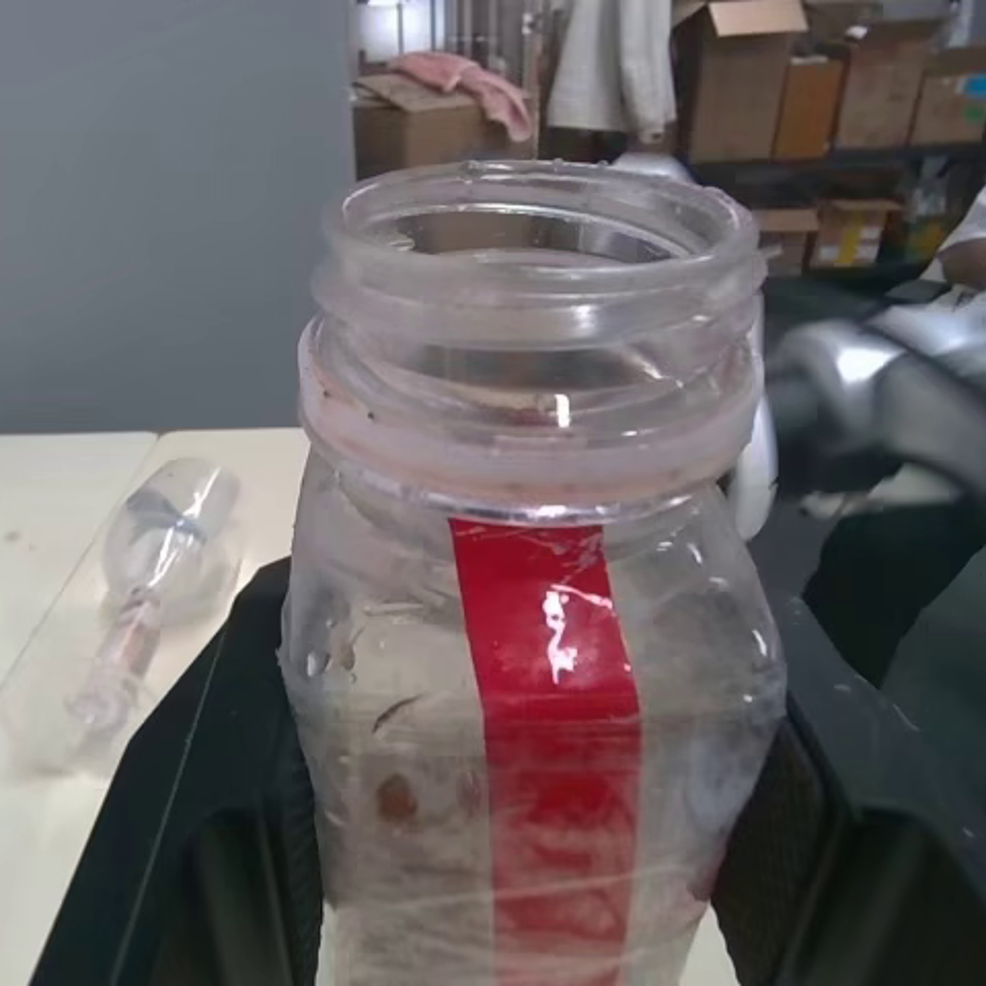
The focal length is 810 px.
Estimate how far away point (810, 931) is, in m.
0.06
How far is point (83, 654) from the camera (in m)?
0.40
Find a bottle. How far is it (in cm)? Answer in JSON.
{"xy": [467, 789], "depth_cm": 6.2}
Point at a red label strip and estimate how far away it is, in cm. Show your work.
Location: (584, 816)
Edges: (486, 757), (642, 741)
Size in the image = √((642 − 486)² + (757 − 741)²) = 157 px
Real size ≈ 1.1 cm
Depth = focal length × real size ÷ size in the image = 810 × 1.1 ÷ 157 = 5.7 cm
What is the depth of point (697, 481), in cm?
6.3
